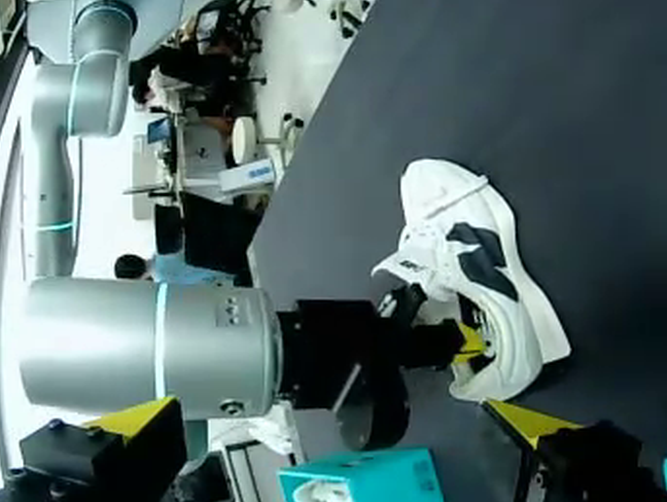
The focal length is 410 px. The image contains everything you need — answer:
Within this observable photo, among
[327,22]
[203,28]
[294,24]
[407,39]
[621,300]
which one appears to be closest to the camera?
[621,300]

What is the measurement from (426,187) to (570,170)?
15.9cm

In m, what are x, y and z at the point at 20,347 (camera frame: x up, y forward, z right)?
(-0.062, 0.201, -0.200)

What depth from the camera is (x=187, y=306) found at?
25.2 centimetres

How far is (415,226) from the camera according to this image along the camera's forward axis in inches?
16.53

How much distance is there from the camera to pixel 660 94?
24.2 centimetres

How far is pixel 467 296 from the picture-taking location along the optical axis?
36.7 cm

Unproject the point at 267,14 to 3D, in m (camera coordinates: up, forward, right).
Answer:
(2.168, 3.293, -0.603)

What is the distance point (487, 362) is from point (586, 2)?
0.361 meters

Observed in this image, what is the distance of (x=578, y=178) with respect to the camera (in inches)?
13.05

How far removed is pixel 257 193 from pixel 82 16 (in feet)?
9.242

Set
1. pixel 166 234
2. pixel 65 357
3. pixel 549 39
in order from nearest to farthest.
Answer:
pixel 65 357 → pixel 549 39 → pixel 166 234

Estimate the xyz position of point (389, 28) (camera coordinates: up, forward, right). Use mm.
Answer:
(341, 560, 87)

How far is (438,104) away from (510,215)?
0.601 ft

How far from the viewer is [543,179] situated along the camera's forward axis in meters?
0.368

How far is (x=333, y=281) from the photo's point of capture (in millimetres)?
789

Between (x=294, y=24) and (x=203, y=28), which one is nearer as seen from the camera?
(x=294, y=24)

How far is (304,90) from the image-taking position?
8.785ft

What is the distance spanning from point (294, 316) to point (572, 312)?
26.3 centimetres

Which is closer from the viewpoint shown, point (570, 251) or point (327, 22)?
point (570, 251)

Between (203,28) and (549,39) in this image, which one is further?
(203,28)

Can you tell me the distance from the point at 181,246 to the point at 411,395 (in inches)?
69.73

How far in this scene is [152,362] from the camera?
22.9cm
